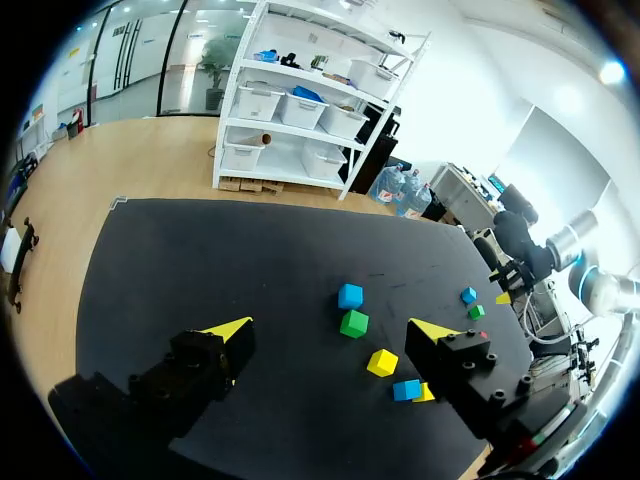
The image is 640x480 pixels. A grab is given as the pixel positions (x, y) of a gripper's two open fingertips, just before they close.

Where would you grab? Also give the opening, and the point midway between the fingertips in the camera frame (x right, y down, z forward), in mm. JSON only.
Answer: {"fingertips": [[326, 331], [371, 317]], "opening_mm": 87, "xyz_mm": [32, 122, 306]}

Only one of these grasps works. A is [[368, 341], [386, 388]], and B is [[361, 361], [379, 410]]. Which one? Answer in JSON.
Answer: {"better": "A", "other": "slips"}

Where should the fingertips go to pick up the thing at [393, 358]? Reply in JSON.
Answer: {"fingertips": [[360, 356], [396, 372]]}

